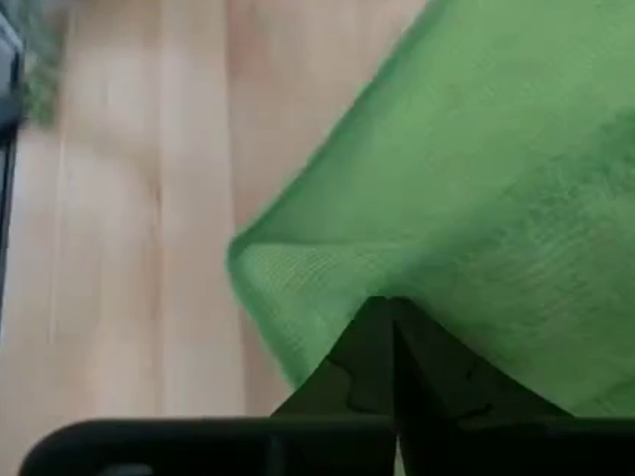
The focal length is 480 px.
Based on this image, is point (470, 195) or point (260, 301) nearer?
point (470, 195)

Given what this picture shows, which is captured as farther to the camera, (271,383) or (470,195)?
(271,383)

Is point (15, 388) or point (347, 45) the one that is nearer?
point (347, 45)

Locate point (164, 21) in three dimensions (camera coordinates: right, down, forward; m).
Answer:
(-0.079, -0.113, 0.254)

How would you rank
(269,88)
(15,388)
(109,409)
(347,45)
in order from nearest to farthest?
1. (347,45)
2. (269,88)
3. (109,409)
4. (15,388)

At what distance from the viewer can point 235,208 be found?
19.6 centimetres

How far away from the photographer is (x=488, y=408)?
2.34 inches

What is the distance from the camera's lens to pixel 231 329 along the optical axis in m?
0.185

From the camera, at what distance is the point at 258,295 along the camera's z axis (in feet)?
0.515

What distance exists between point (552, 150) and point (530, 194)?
15 millimetres

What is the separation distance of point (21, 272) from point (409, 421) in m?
0.287

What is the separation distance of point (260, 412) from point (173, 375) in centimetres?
4.9

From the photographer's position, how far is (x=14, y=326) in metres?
0.289

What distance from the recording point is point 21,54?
349mm

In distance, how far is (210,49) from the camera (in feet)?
0.742

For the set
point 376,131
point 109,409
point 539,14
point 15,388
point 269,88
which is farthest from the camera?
point 15,388

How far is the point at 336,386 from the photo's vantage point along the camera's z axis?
0.218 ft

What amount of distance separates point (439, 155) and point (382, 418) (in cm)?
10.9

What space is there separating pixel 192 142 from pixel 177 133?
0.044 feet

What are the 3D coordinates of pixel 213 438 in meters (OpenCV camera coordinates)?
(-0.008, 0.015, 0.036)

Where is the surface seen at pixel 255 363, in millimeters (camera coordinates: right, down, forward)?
(-22, 45, 175)

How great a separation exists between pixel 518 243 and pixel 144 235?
0.176 m

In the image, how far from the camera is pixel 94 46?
29.6cm
